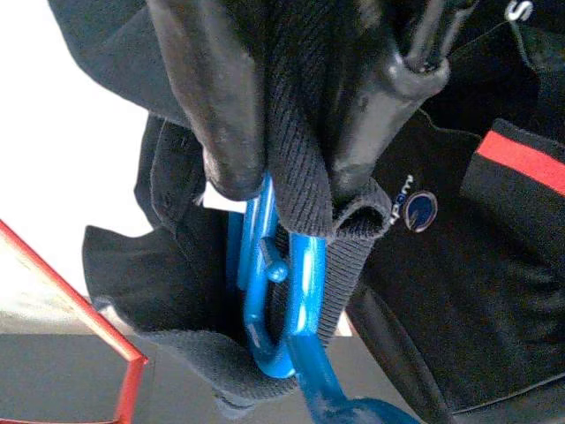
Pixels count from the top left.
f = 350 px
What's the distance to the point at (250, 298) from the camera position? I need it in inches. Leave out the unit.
4.8
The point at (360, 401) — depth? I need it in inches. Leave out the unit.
3.1
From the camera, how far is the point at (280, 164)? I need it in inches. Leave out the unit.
2.7
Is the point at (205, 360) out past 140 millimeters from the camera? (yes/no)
No
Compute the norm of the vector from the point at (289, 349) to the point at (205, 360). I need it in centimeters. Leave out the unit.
3.4
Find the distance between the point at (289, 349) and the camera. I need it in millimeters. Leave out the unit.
93
